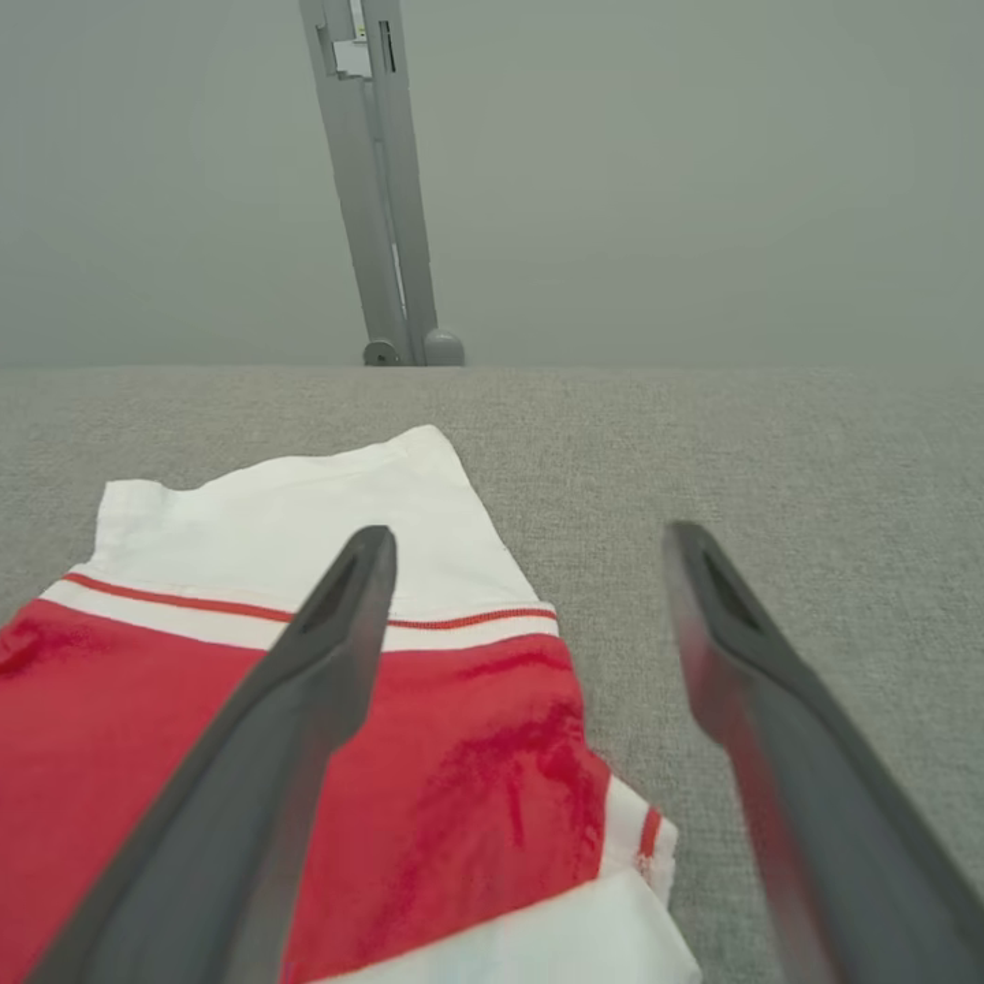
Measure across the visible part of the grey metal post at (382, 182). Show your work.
Actual size ≈ 7.1 cm
Edge pixels: (336, 191), (418, 176)
Apparent size = √((418 − 336)² + (191 − 176)²) = 83 px
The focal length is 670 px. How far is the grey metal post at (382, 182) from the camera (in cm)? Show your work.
Distance = focal length × actual size ÷ apparent size = 670 × 7.1 ÷ 83 = 57.3 cm
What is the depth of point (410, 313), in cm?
63.8
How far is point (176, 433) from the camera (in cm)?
31.5
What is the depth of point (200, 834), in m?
0.061
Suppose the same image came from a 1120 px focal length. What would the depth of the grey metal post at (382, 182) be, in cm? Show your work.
Distance = focal length × actual size ÷ apparent size = 1120 × 7.1 ÷ 83 = 95.8 cm
